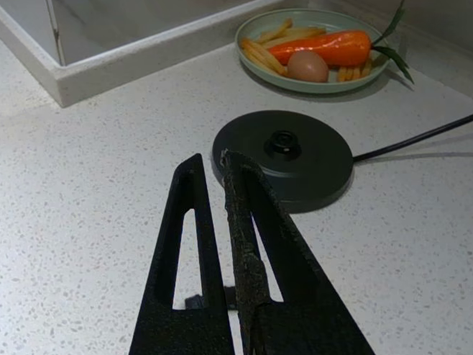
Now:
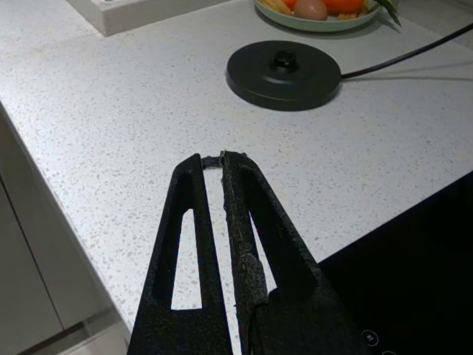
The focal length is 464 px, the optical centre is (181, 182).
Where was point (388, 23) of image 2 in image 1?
[397, 77]
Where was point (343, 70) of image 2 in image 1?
[355, 150]
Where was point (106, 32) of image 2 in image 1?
[63, 103]
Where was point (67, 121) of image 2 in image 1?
[13, 241]
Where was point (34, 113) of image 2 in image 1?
out of view
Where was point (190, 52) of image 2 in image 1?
[167, 127]
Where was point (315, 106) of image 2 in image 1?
[325, 205]
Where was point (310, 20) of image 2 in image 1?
[309, 82]
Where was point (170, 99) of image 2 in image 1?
[144, 199]
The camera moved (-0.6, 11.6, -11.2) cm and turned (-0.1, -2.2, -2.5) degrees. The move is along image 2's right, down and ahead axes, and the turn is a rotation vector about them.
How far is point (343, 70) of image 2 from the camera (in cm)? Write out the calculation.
Match in image 1: (355, 150)
Lens distortion: small
Corrected for the turn = (355, 150) rotated by (0.1, 2.2, 2.5) degrees = (377, 157)
Parallax in y = 157 - 70 = 87 px
Pixels from centre = 157 - 182 = -25 px
Depth = (focal length * move down - pixels from centre * move ahead) / parallax = (464 * 11.6 - (-25) * (-11.2)) / 87 = (5382.4 - 280) / 87 = 5102.4 / 87 = 58.6 cm
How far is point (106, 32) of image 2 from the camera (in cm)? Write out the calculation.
Match in image 1: (63, 103)
Lens distortion: small
Corrected for the turn = (63, 103) rotated by (0.1, 2.2, 2.5) degrees = (85, 98)
Parallax in y = 98 - 32 = 66 px
Pixels from centre = 98 - 182 = -84 px
Depth = (focal length * move down - pixels from centre * move ahead) / parallax = (464 * 11.6 - (-84) * (-11.2)) / 66 = (5382.4 - 940.8) / 66 = 4441.6 / 66 = 67.3 cm
